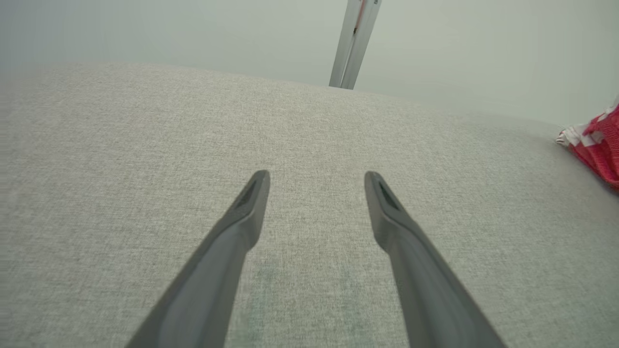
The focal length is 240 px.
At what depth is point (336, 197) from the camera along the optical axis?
0.187 metres

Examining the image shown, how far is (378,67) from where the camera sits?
0.654 m

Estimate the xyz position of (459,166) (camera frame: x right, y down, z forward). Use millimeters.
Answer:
(161, 1, 251)

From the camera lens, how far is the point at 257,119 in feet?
0.812

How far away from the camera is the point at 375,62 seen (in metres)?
0.644

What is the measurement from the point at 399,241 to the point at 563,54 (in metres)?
0.991

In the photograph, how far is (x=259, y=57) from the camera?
61.1 cm

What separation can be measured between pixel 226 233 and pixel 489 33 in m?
0.825

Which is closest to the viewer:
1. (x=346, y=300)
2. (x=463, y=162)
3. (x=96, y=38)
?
(x=346, y=300)

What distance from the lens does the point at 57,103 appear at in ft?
0.718

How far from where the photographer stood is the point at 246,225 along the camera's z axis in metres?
0.077

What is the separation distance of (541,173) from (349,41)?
0.499 meters

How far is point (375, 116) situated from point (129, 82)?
0.994 feet

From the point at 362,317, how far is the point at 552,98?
3.446 feet

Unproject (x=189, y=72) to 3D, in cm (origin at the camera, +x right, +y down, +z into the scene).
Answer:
(-16.8, -13.1, 32.6)

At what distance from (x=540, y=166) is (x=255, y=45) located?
0.608 metres

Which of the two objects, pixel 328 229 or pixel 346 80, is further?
pixel 346 80

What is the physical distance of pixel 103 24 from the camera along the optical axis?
1.740 feet

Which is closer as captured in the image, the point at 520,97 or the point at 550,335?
the point at 550,335

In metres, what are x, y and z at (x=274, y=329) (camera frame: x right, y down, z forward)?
(-0.018, 0.085, 0.120)

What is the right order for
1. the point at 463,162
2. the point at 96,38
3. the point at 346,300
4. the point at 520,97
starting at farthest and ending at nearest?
1. the point at 520,97
2. the point at 96,38
3. the point at 463,162
4. the point at 346,300

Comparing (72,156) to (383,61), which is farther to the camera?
(383,61)

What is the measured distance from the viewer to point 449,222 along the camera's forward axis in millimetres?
189
